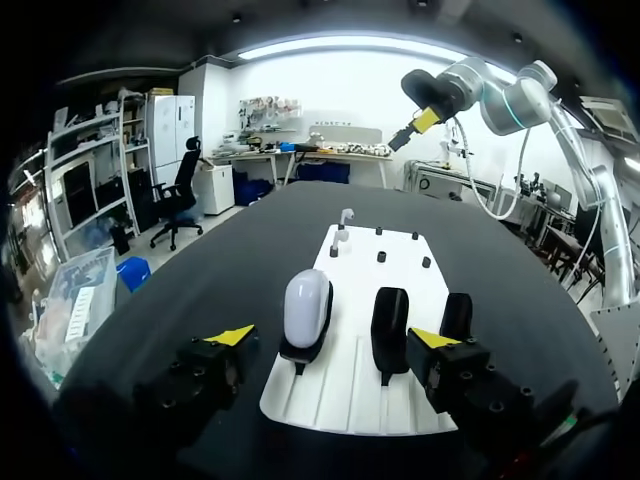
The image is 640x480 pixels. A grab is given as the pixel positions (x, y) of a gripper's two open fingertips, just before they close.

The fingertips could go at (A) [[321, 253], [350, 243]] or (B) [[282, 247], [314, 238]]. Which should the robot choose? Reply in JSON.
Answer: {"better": "A", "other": "misses"}

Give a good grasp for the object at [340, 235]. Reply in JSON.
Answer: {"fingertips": [[326, 260], [348, 240]]}

